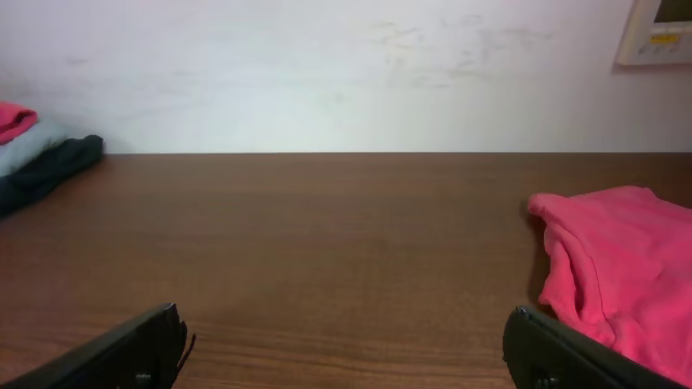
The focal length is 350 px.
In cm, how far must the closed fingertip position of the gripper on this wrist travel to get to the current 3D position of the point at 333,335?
21.2

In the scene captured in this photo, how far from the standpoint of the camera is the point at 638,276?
0.326m

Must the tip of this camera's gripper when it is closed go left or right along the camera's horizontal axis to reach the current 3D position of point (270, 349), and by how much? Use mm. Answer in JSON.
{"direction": "left", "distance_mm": 58}

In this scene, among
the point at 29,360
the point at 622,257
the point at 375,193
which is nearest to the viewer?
the point at 29,360

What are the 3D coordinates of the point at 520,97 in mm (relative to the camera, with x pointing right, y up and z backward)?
(283, 152, -555)

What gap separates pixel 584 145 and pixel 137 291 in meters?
0.676

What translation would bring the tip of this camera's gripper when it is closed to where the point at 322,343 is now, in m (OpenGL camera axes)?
(-0.016, -0.087, -0.189)

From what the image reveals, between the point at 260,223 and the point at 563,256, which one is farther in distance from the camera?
the point at 260,223

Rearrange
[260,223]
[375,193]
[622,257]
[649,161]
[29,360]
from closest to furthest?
1. [29,360]
2. [622,257]
3. [260,223]
4. [375,193]
5. [649,161]

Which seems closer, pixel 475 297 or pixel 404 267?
pixel 475 297

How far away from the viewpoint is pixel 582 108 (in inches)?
21.77

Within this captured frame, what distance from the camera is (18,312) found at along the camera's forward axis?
32.9 cm

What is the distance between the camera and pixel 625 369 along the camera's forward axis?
0.060m

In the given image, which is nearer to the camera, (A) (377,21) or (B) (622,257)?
(B) (622,257)

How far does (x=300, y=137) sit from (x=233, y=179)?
0.144 meters

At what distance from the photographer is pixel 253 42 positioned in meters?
0.552

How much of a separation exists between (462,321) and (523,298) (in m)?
0.066

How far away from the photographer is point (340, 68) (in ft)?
1.836

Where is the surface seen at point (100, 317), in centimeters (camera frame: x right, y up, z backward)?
(-22.3, -11.4, -31.9)

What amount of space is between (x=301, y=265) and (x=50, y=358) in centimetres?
22.0

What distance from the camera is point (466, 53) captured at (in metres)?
0.530

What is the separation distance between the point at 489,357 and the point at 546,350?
0.719 ft

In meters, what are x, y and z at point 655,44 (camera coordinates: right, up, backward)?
(0.440, 0.209, -0.489)

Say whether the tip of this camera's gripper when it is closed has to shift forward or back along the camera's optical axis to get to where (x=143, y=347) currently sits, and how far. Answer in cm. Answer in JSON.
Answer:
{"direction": "back", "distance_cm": 1.8}

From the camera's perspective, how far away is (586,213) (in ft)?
1.285

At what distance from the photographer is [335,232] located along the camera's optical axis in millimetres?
415

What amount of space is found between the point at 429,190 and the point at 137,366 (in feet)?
1.481
